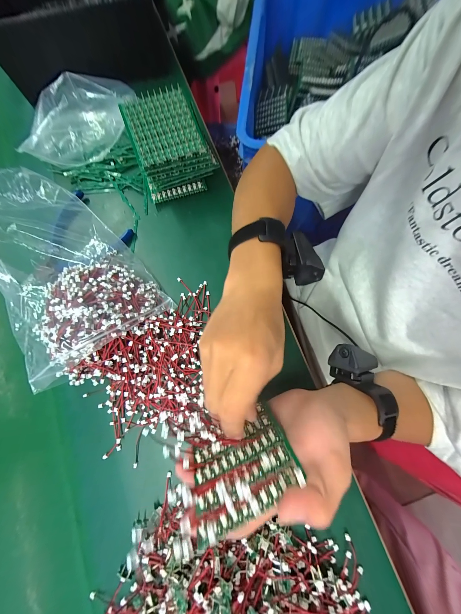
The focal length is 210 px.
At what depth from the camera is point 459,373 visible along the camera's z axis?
0.223m

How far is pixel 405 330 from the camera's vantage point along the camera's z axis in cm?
27.3

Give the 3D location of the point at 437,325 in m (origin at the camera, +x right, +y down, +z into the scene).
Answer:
(0.221, 0.019, 0.228)

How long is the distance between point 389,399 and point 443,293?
0.123 m

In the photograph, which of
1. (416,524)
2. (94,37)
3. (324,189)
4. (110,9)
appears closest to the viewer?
(324,189)

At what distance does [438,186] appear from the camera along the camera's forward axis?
0.636ft

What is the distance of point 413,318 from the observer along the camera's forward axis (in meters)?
0.255

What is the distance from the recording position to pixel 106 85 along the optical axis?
311 mm

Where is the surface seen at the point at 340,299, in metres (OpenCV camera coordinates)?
(0.198, -0.013, 0.388)

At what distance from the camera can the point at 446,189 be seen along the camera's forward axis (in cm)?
18.9

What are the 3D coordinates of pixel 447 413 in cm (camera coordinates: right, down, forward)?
(24.2, 11.8, 23.9)

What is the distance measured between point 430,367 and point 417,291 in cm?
9.4

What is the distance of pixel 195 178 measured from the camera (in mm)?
302

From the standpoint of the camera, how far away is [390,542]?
1.642ft

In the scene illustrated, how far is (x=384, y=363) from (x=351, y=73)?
0.748m

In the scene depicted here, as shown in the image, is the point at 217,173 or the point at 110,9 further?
the point at 110,9

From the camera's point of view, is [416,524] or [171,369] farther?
[416,524]

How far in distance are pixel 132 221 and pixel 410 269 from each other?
1.180 ft

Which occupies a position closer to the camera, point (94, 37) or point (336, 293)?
point (336, 293)

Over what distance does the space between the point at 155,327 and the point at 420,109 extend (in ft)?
1.070

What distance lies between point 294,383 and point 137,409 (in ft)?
0.643

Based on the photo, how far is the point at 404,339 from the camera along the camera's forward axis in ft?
0.906

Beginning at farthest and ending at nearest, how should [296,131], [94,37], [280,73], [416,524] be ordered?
[280,73], [416,524], [94,37], [296,131]
